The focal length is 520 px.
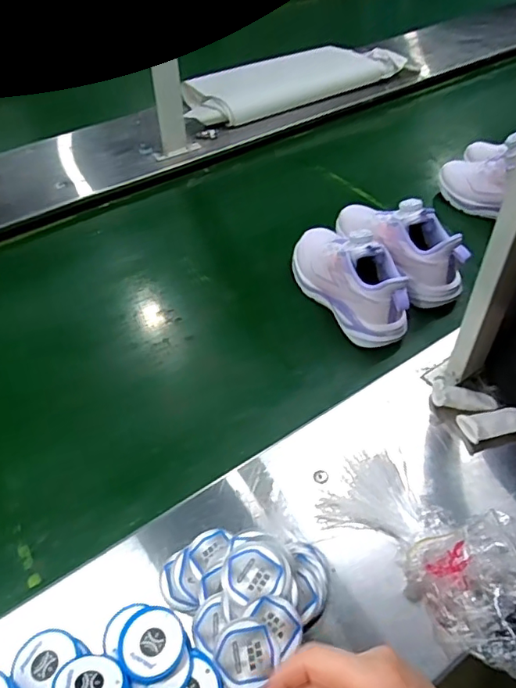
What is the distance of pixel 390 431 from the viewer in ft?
1.76

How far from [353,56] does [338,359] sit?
81.5cm

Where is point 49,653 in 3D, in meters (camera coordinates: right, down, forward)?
(-0.155, 0.231, 0.391)

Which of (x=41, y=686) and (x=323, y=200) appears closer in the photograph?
(x=41, y=686)

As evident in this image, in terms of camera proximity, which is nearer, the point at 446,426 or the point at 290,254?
the point at 446,426

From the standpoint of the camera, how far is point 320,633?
1.828 feet

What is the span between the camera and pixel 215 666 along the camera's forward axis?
388 millimetres

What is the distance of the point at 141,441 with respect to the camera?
0.58 meters

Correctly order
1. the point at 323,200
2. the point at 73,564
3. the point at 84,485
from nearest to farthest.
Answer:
the point at 73,564, the point at 84,485, the point at 323,200

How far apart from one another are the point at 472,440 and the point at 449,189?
51.3 centimetres

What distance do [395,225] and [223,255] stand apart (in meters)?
0.26

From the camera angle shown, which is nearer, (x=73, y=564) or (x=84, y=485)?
(x=73, y=564)

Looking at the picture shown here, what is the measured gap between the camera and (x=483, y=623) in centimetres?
39.8

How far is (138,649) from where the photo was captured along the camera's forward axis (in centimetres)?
39.3

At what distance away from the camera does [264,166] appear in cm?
96.2

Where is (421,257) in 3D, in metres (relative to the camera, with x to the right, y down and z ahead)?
(0.208, -0.110, 0.666)

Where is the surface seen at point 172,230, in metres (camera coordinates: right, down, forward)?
(-0.135, -0.180, 0.828)

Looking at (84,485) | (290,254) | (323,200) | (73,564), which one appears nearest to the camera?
(73,564)

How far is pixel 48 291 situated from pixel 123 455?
299 mm

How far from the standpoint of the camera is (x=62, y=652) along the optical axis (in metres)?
0.39

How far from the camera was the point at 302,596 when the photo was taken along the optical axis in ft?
1.37

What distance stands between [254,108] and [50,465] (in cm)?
77.5

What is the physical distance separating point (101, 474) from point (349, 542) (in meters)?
0.28
